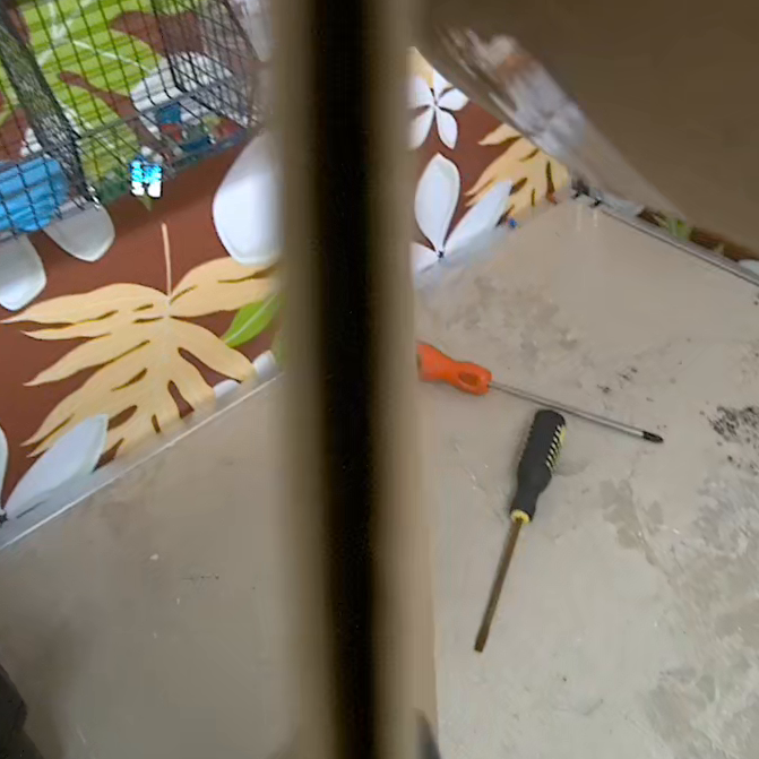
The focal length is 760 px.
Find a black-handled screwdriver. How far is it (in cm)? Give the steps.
Location: (544, 441)
Edges: (477, 652), (552, 411)
Size in pixels = sqrt((552 - 477)^2 + (652 - 411)^2) = 252 px
Actual size ≈ 18.5 cm
Depth = focal length * actual size / size in pixels = 760 * 18.5 / 252 = 55.8 cm
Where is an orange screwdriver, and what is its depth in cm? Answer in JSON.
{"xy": [446, 371], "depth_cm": 67.7}
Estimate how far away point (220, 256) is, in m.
0.690
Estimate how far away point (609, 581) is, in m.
0.528
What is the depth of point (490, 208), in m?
0.889
